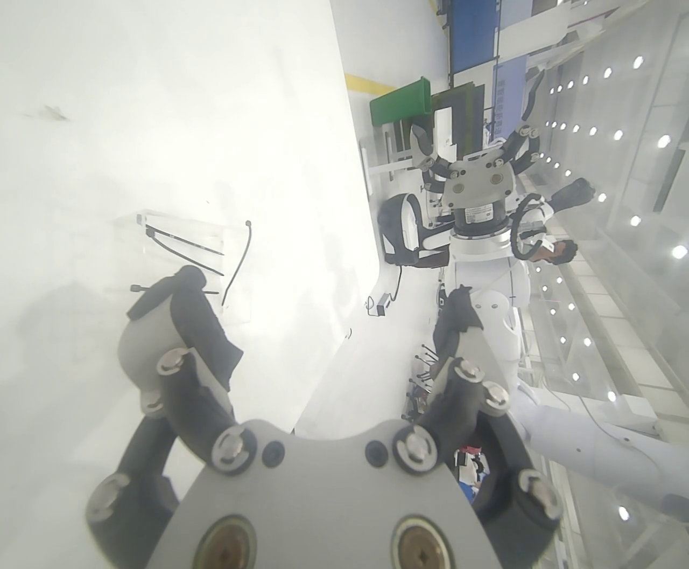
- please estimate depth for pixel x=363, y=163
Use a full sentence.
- The distance between the lens and pixel x=363, y=163 is 209.0 cm.
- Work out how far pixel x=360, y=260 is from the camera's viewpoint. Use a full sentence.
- Measured from the camera, pixel x=360, y=260 is 56.1 cm away.
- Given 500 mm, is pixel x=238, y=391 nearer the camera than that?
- Yes
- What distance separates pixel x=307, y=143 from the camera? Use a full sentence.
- Measured from the camera, pixel x=307, y=143 is 38.1 cm away.
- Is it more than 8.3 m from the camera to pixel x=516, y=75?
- No
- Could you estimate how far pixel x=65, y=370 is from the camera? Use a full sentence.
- In camera coordinates, pixel x=65, y=370 has a depth of 16.3 cm.
